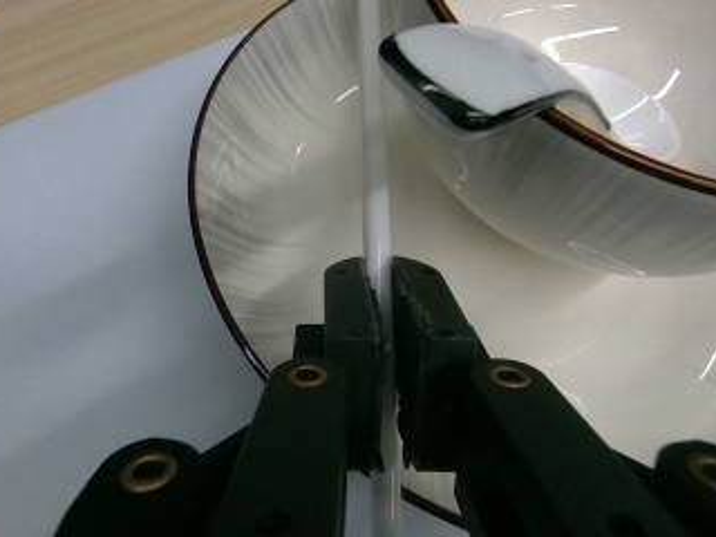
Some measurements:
**Which is the closer of the two, the bowl at 647,168 or the point at 27,321?**
the bowl at 647,168

**Which would the camera see as farther away: the spoon at 470,77 or the point at 195,271?**
the point at 195,271

**What's the camera-distance offset of the point at 421,256 beyond the point at 352,291?**
about 53 millimetres

**i need the depth for the point at 186,222**
about 144 millimetres

